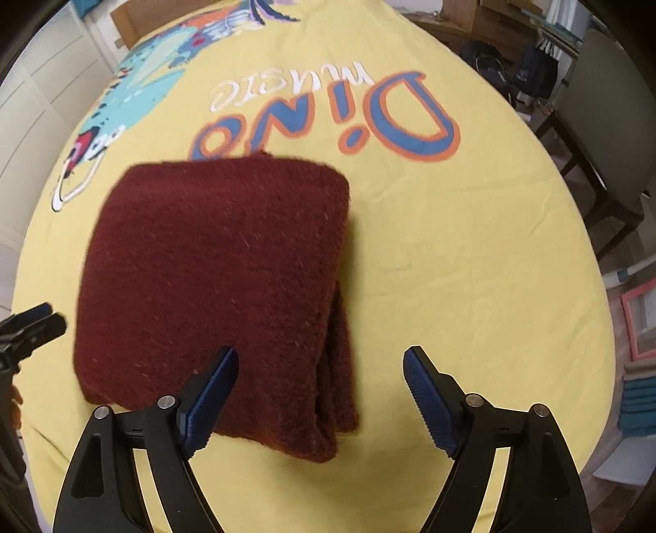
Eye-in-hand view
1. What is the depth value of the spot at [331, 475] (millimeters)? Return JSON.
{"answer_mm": 164}
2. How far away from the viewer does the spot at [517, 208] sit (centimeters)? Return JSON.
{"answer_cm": 22}
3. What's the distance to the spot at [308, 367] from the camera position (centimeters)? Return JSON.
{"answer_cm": 15}
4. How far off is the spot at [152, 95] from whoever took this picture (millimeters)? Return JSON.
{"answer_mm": 394}
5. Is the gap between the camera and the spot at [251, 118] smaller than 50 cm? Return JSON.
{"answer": true}
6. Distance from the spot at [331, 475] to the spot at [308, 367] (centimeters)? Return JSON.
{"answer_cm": 11}
